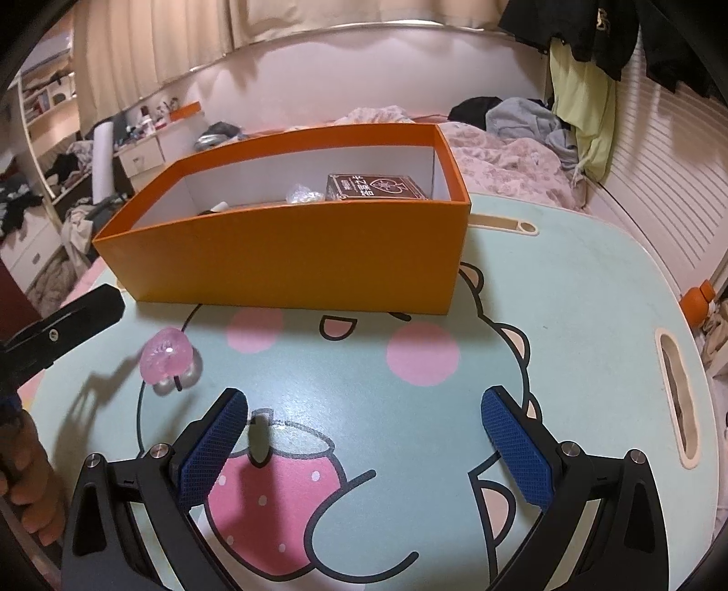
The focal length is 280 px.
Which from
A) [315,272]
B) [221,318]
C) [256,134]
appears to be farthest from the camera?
[256,134]

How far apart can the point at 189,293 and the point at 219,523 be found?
0.441 feet

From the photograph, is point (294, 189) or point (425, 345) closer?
point (425, 345)

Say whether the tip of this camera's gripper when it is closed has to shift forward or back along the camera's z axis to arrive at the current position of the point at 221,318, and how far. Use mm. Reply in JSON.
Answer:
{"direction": "forward", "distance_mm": 27}

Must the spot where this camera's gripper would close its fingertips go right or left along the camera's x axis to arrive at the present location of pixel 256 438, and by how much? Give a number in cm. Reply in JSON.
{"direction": "left", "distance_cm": 4.9}

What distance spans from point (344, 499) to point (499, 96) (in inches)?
59.98

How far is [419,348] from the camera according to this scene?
0.133 m

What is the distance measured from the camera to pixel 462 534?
0.243ft

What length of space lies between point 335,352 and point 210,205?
8.38 inches

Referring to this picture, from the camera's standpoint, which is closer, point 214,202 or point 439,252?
point 439,252

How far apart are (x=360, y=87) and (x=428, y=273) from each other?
1398mm

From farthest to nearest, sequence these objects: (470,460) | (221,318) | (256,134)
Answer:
(256,134), (221,318), (470,460)

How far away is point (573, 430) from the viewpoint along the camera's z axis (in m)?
0.092

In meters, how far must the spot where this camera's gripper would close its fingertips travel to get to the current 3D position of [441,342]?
0.042

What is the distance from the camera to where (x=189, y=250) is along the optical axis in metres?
0.120

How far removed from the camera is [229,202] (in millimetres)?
234

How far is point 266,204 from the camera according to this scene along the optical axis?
0.762ft

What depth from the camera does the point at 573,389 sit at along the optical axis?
0.105 metres

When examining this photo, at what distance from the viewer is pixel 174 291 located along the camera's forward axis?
154 mm

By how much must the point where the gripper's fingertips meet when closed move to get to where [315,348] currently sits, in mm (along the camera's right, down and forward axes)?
(-25, -17, 10)

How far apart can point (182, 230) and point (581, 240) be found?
28.1 cm

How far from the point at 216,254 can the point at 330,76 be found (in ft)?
4.632

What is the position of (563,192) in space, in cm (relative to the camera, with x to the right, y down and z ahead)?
(60.5, -35.3, 63.4)

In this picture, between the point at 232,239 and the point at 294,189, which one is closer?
the point at 232,239

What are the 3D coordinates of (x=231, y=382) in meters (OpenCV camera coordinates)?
(-0.068, 0.038, 0.129)

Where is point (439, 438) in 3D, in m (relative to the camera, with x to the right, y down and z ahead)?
(0.031, 0.052, 0.102)

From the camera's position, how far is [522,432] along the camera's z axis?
0.236 feet
